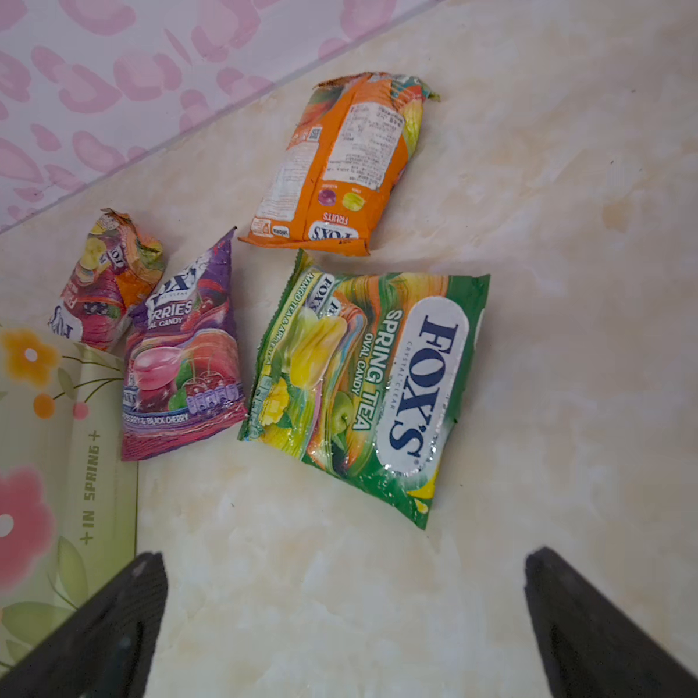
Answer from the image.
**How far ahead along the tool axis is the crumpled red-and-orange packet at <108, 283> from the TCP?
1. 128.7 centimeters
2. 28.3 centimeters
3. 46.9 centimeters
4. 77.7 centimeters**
2.

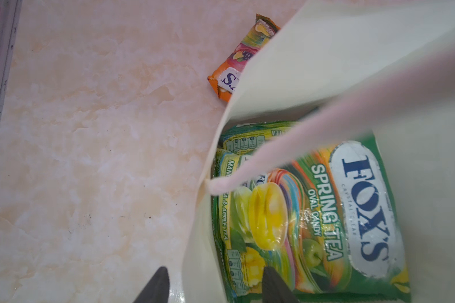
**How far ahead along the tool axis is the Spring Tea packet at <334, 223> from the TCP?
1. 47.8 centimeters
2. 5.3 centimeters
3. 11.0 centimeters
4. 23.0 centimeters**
2.

